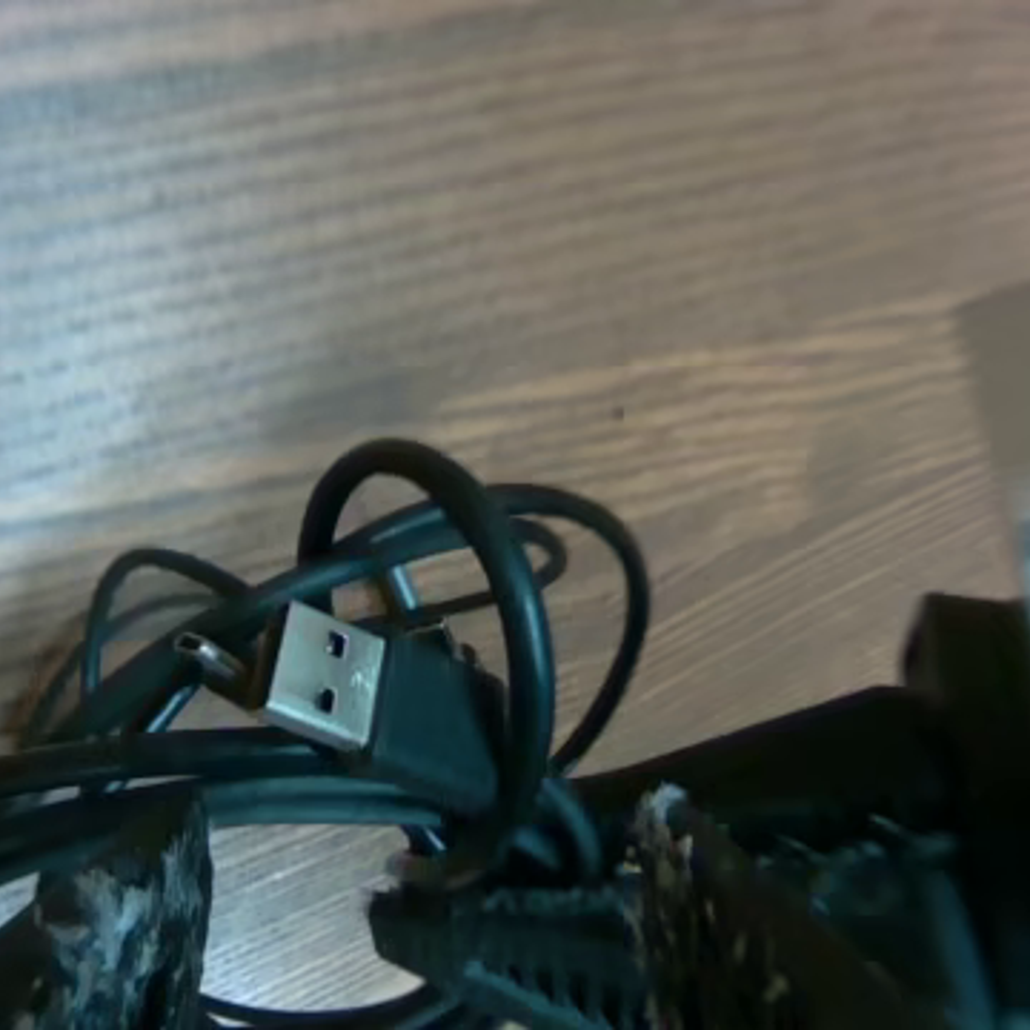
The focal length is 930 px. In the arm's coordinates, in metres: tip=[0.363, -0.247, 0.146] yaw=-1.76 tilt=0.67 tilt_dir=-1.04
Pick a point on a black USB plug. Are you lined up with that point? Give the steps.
Black USB plug: pixel (379, 696)
Going straight down, the gripper lands at: (297, 756)
Error right in the image ~ 0.009 m
Error up in the image ~ 0.009 m
Image right, in the arm's axes = (cos(yaw), sin(yaw)) = (cos(-1.76), sin(-1.76)) = (-0.188, -0.982)
Image up, in the arm's axes = (-sin(yaw), cos(yaw)) = (0.982, -0.188)
Move = error right * image right + error up * image up = 0.009 * (-0.188, -0.982) + 0.009 * (0.982, -0.188) = (0.007, -0.011) m
New position = tip + move = (0.363, -0.247) + (0.007, -0.011) = (0.370, -0.258) m
Distance to move = sqrt(0.007**2 + (-0.011)**2) = 0.013 m
Lined up (within 0.02 m)? 0.013 < 0.02, so yes
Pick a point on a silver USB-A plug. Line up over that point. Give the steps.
Silver USB-A plug: pixel (321, 673)
Going straight down, the gripper lands at: (297, 756)
Error right in the image ~ 0.001 m
Error up in the image ~ 0.012 m
Image right, in the arm's axes = (cos(yaw), sin(yaw)) = (cos(-1.76), sin(-1.76)) = (-0.188, -0.982)
Image up, in the arm's axes = (-sin(yaw), cos(yaw)) = (0.982, -0.188)
Move = error right * image right + error up * image up = 0.001 * (-0.188, -0.982) + 0.012 * (0.982, -0.188) = (0.012, -0.003) m
New position = tip + move = (0.363, -0.247) + (0.012, -0.003) = (0.375, -0.250) m
Distance to move = sqrt(0.012**2 + (-0.003)**2) = 0.012 m
Lined up to begin with (within 0.02 m)? 0.012 < 0.02, so yes
